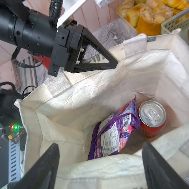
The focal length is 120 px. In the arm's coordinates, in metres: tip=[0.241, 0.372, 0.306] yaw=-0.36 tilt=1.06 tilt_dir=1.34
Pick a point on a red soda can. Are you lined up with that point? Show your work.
Red soda can: at (152, 116)
Going straight down, the gripper lands at: (114, 155)
Gap right in the image ~ 0.075 m
Gap up in the image ~ 0.071 m
Image right, in the arm's axes = (cos(yaw), sin(yaw)) = (cos(-0.36), sin(-0.36)) = (0.936, -0.352)
Image up, in the arm's axes = (-sin(yaw), cos(yaw)) = (0.352, 0.936)
Move = gap right * image right + gap up * image up = 0.075 * (0.936, -0.352) + 0.071 * (0.352, 0.936) = (0.095, 0.040) m
Goal = tip + move = (0.241, 0.372) + (0.095, 0.040) = (0.336, 0.412) m
Length of the move = sqrt(0.095**2 + 0.040**2) = 0.103 m
Lined up (within 0.02 m)? 0.103 >= 0.02, so no
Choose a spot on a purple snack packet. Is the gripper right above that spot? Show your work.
Purple snack packet: at (113, 131)
Going straight down, the gripper lands at: (114, 155)
Gap right in the image ~ -0.011 m
Gap up in the image ~ 0.049 m
Image right, in the arm's axes = (cos(yaw), sin(yaw)) = (cos(-0.36), sin(-0.36)) = (0.936, -0.352)
Image up, in the arm's axes = (-sin(yaw), cos(yaw)) = (0.352, 0.936)
Move = gap right * image right + gap up * image up = -0.011 * (0.936, -0.352) + 0.049 * (0.352, 0.936) = (0.007, 0.050) m
Goal = tip + move = (0.241, 0.372) + (0.007, 0.050) = (0.248, 0.422) m
Length of the move = sqrt(0.007**2 + 0.050**2) = 0.050 m
Lined up (within 0.02 m)? 0.050 >= 0.02, so no
